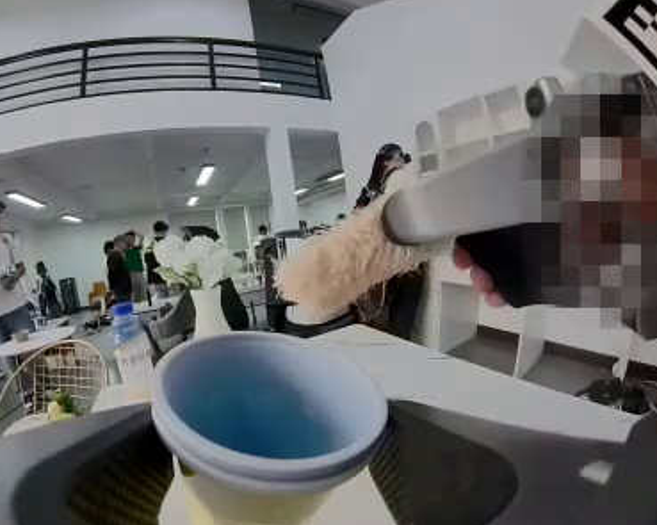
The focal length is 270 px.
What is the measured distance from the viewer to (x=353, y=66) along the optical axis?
2.953 meters

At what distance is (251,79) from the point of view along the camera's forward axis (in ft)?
9.757

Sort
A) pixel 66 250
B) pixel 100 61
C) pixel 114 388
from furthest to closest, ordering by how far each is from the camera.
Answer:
pixel 66 250 > pixel 100 61 > pixel 114 388

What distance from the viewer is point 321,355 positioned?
0.357 feet

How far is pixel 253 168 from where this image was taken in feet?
16.225

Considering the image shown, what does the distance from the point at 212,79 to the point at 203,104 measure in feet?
1.641

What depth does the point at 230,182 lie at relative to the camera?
5.128 m

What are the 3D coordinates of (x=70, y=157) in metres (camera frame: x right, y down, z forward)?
(-3.283, -1.463, 2.386)

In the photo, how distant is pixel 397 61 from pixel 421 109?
62.4cm

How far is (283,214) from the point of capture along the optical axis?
123.17 inches

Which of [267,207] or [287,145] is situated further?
[267,207]

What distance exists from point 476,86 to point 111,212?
638.4 cm

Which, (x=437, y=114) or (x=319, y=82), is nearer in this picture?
(x=437, y=114)

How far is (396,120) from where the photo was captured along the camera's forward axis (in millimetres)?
2669

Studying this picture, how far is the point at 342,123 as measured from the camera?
3327 millimetres

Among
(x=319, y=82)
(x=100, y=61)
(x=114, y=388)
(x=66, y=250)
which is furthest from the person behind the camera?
(x=66, y=250)

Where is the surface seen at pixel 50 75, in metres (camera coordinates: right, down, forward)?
(-2.857, -2.151, 1.594)

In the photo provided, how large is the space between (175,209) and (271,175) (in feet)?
11.664

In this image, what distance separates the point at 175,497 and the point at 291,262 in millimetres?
317

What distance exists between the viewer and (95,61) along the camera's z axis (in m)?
1.878

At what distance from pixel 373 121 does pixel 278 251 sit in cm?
186.3

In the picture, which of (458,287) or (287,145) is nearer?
(458,287)

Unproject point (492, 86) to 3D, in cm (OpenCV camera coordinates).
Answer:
(134.2, -136.4, 183.4)
